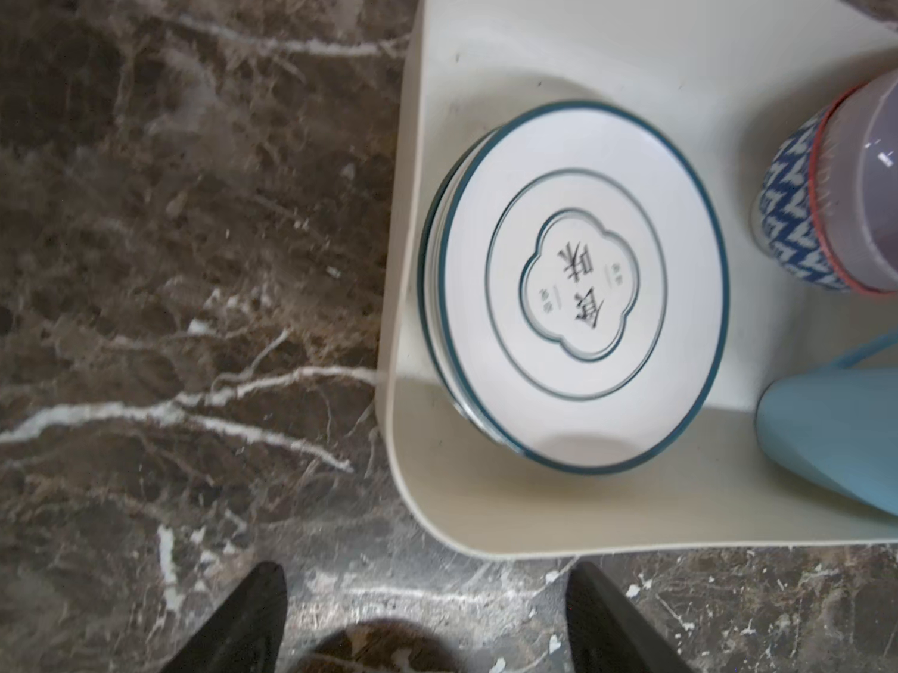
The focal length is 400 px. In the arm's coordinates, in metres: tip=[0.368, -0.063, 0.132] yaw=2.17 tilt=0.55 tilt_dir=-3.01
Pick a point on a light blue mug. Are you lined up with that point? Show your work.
Light blue mug: pixel (892, 435)
Spot straight below the gripper: (357, 464)
Gap right in the image ≈ 0.276 m
Gap up in the image ≈ 0.014 m
Image right, in the arm's axes = (cos(yaw), sin(yaw)) = (cos(2.17), sin(2.17)) = (-0.564, 0.826)
Image up, in the arm's axes = (-sin(yaw), cos(yaw)) = (-0.826, -0.564)
Move = gap right × image right + gap up × image up = 0.276 × (-0.564, 0.826) + 0.014 × (-0.826, -0.564) = (-0.167, 0.220) m
Target = tip + move = (0.368, -0.063) + (-0.167, 0.220) = (0.201, 0.157) m
Length of the move = √((-0.167)² + 0.220²) = 0.276 m
Lined up (within 0.02 m)? 0.276 ≥ 0.02, so no
